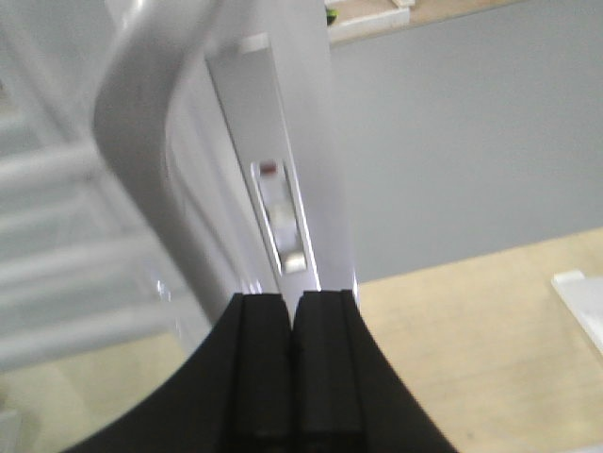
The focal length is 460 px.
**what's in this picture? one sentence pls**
A close, slightly blurry view of a curved grey handle in front of pale grey panels, with a slotted metal plate on a panel edge and a dark gripper at the bottom.

**Now determine: point x=214, y=379 or point x=555, y=214, which is farther from the camera? Reply in plain English.**
Point x=555, y=214, I'd say.

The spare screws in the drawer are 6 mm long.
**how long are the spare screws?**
They're 6 mm long.

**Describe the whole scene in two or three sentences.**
A curved grey bar that looks like a handle runs down the left side, in front of light grey panels. Near the middle, a narrow slotted plate sits on the edge of a panel, with a flat grey surface to its right. The floor or surface below is light tan, and dark gripper fingers reach in from the bottom edge.

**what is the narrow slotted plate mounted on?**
It's on the edge of a light grey panel.

**Does the camera see the handle at x=141, y=142 at a greater distance than point x=333, y=142?**
No.

